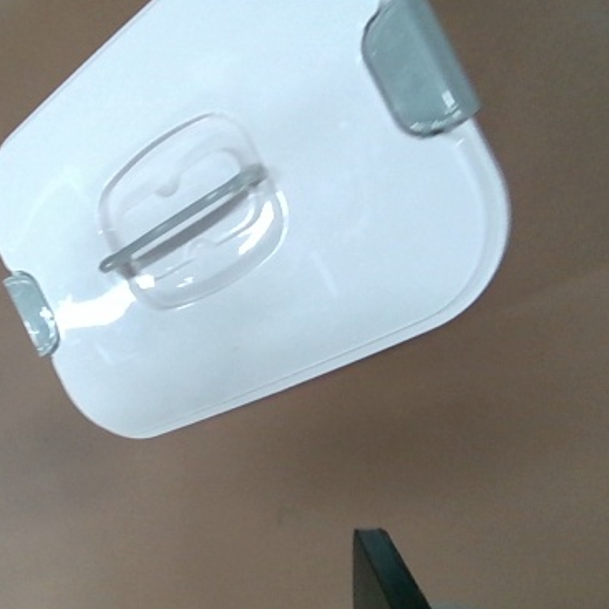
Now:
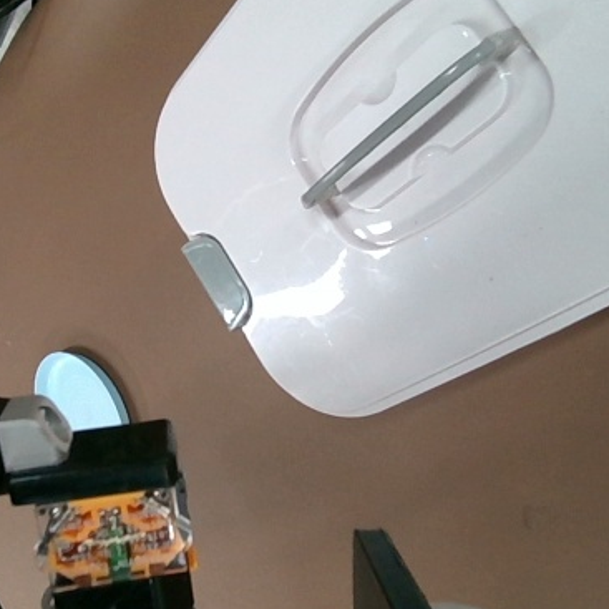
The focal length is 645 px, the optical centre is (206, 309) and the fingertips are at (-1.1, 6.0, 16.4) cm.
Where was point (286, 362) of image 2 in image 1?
[83, 389]
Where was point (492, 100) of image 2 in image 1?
[244, 213]
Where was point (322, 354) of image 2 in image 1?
[113, 386]
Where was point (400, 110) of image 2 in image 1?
[179, 213]
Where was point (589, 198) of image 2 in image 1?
[301, 300]
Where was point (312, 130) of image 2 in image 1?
[117, 206]
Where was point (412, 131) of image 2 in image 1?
[188, 225]
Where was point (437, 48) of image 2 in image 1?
[209, 167]
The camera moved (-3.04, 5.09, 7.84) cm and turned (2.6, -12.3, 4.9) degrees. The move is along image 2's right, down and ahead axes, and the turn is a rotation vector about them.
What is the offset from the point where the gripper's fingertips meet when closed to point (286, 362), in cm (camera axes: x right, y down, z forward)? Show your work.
Same point in image 1: (83, 389)
Lens distortion: small
Without the rotation = (83, 389) rotated by (-2.6, 12.3, -4.9) degrees = (231, 422)
Shift in y = 422 − 362 = 60 px
Pixels from centre = 422 − 309 = 113 px
Depth = (focal length × move down − pixels from centre × move ahead) / shift = (645 × 5.09 − 113 × 7.84) / 60 = (3283.05 − 885.92) / 60 = 2397.13 / 60 = 40.0 cm
Right of the camera = (x − centre x) × depth / focal length = (286 − 206) × 40.0 / 645 = 5.0 cm
Down from the camera = (y − centre y) × depth / focal length = (362 − 309) × 40.0 / 645 = 3.3 cm
Offset = (right, down, depth) − fingertips = (5.0, 3.3, 40.0) − (-1.1, 6.0, 16.4) = (6.1, -2.7, 23.6) cm
Would closing now pinch that exact spot? no
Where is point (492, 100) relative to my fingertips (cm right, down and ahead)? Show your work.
Same point in image 1: (244, 213)
Lens distortion: small
Without the rotation = (244, 213) rotated by (-2.6, 12.3, -4.9) degrees = (379, 231)
Shift in y = 231 − 100 = 131 px
Pixels from centre = 231 − 309 = -78 px
Depth = (focal length × move down − pixels from centre × move ahead) / shift = (645 × 5.09 − (-78) × 7.84) / 131 = (3283.05 − (-611.52)) / 131 = 3894.57 / 131 = 29.7 cm
Right of the camera ≈ 13.3 cm
Down from the camera ≈ -9.7 cm
Offset = (right, down, depth) − fingertips = (13.3, -9.7, 29.7) − (-1.1, 6.0, 16.4) = (14.4, -15.7, 13.3) cm
Would closing now pinch that exact spot? no
